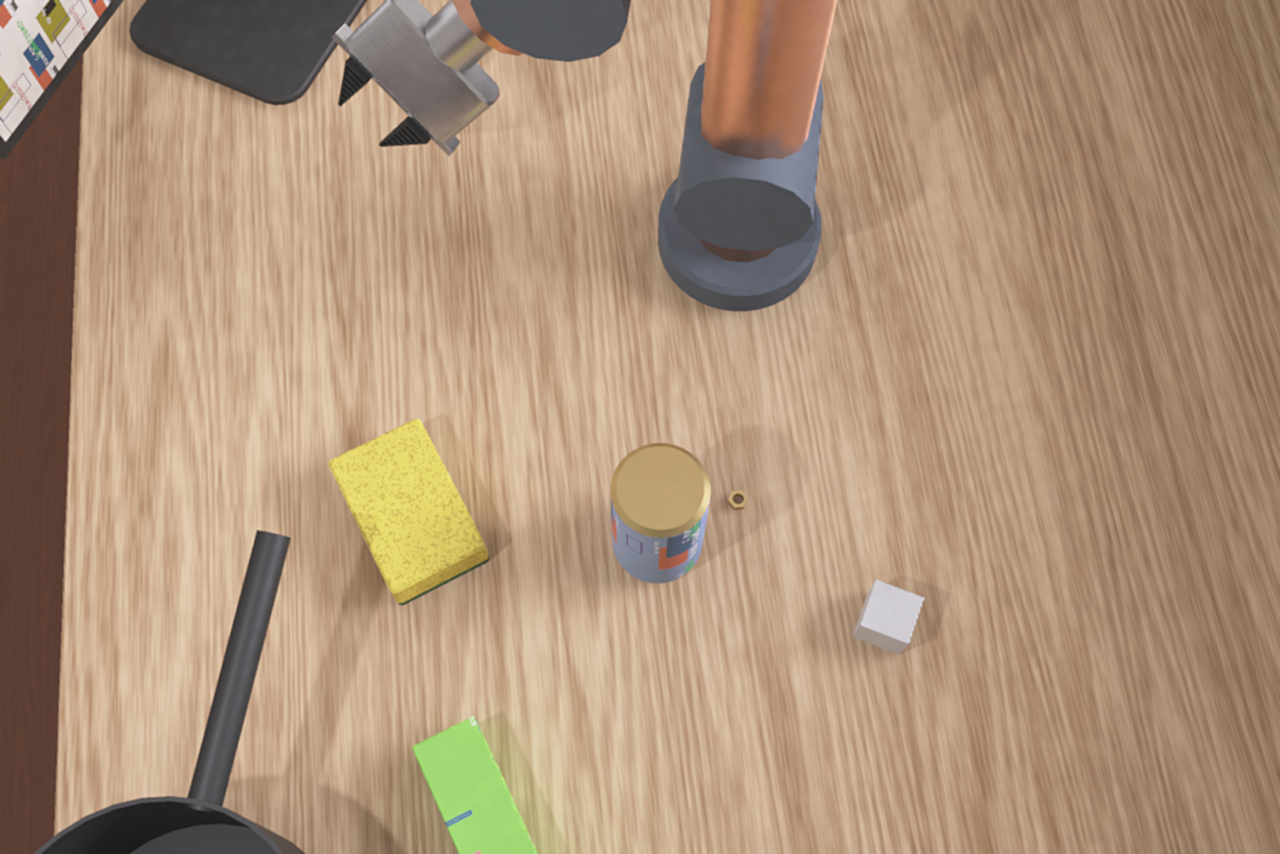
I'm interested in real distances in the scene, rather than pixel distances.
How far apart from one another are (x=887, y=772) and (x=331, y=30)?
2.483 ft

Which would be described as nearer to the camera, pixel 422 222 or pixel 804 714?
pixel 804 714

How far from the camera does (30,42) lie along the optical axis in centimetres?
92.3

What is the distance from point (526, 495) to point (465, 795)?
0.228m

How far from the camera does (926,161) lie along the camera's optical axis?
3.686ft

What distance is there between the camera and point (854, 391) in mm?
1046

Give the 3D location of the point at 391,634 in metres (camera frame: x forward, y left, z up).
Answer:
(0.973, 0.179, -0.149)

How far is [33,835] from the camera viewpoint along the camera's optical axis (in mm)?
1547

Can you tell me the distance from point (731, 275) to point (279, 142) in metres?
0.399

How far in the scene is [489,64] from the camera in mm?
1157

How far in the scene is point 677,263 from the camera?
3.442ft

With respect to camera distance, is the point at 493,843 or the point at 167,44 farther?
the point at 167,44

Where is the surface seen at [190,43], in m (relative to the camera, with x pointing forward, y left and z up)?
(1.151, 0.383, 0.326)

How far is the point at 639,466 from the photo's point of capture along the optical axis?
892mm

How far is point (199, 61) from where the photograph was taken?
1144mm

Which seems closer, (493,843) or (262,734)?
(493,843)

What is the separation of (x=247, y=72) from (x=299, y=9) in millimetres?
76
